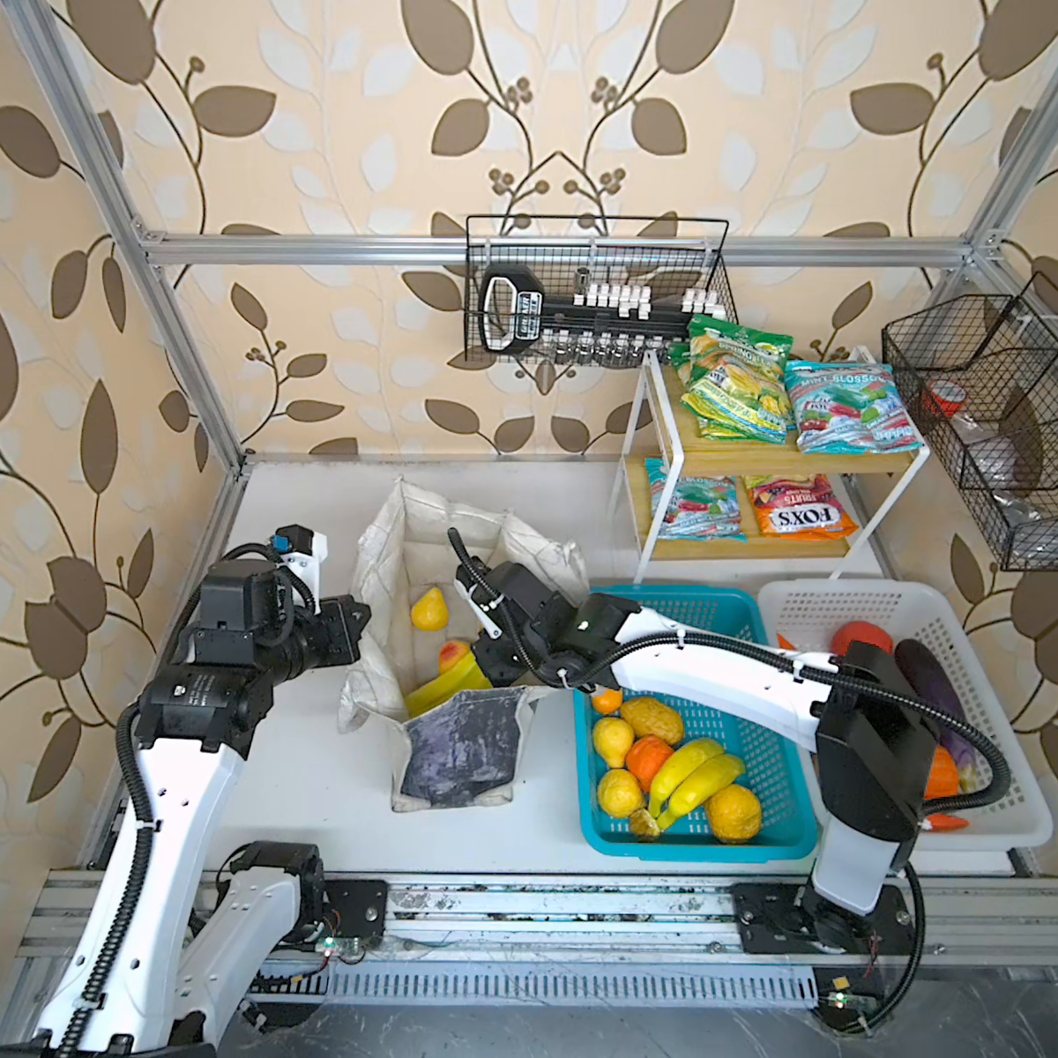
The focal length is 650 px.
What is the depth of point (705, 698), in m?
0.54
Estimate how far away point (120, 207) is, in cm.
87.7
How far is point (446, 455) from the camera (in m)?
1.22
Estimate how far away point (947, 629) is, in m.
0.89
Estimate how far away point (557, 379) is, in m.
1.14
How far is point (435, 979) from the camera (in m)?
0.72
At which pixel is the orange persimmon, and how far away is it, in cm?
(644, 758), 81.5 cm
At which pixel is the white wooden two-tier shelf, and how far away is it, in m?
(823, 458), 0.757 m
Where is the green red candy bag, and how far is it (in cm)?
(700, 509), 90.1 cm
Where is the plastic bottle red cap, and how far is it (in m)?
(942, 398), 0.824 m
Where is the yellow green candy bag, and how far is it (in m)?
(740, 380), 0.766 m
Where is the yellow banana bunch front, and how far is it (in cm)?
(691, 774), 78.7 cm
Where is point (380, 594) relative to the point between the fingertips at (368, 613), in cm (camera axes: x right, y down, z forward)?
0.5, -1.6, 4.4
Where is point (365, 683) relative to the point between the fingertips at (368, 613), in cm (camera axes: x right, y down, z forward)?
0.7, 6.8, -5.1
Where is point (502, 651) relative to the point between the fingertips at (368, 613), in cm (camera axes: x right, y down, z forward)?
15.3, 4.3, -0.7
